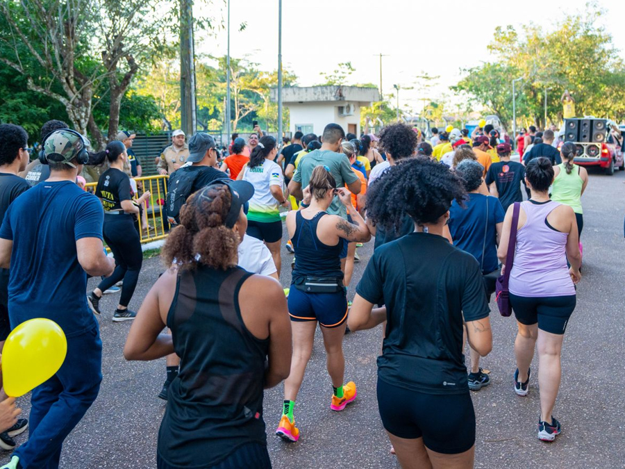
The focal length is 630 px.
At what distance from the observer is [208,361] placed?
224 cm

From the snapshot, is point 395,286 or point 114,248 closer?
point 395,286

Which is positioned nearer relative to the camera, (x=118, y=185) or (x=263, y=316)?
(x=263, y=316)

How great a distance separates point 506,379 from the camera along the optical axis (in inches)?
208

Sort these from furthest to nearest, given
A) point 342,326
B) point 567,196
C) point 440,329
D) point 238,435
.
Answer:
point 567,196
point 342,326
point 440,329
point 238,435

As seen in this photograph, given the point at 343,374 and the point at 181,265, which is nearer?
the point at 181,265

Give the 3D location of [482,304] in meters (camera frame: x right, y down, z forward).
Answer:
(0.73, 0.30, 2.73)

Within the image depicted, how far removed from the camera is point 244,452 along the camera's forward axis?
224 cm

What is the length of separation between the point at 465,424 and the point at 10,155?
3.11m

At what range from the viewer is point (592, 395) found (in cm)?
502

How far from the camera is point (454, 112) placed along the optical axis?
72.6 meters

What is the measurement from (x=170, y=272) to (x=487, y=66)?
53.9 meters

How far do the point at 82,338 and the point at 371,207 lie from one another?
1697 millimetres

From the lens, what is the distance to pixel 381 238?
577 cm

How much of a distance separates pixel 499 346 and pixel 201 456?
4.46 metres

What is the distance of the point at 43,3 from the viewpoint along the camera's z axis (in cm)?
1279

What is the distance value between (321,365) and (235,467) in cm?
340

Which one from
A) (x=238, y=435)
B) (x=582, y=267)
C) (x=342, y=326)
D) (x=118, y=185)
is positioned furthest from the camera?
(x=582, y=267)

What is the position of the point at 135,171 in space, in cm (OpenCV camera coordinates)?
(-406, -145, 1436)

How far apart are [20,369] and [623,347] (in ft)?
18.0

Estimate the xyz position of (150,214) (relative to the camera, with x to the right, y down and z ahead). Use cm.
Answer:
(-320, -40, 1234)

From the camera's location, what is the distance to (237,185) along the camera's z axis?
368cm

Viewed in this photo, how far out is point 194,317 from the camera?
7.42ft
